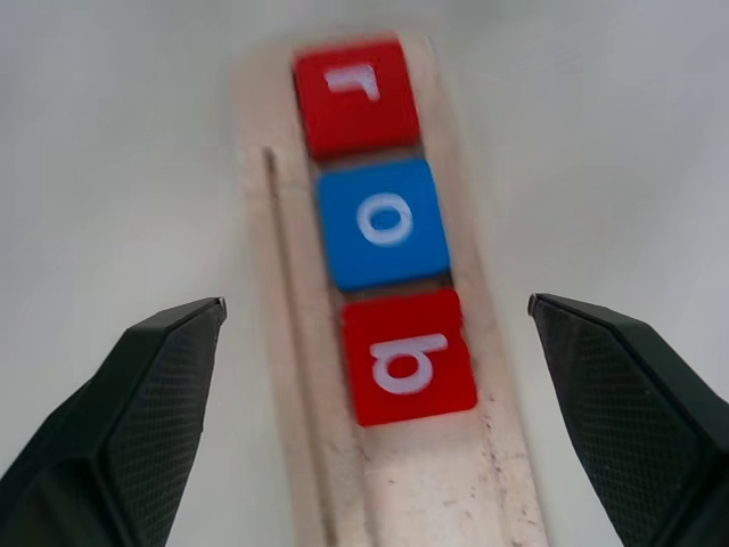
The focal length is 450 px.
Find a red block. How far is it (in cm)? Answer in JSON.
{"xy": [408, 361], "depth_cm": 10.6}
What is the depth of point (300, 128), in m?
0.123
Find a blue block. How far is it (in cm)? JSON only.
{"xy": [378, 210], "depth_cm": 11.2}
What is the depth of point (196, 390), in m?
0.084
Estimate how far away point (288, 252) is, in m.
0.118
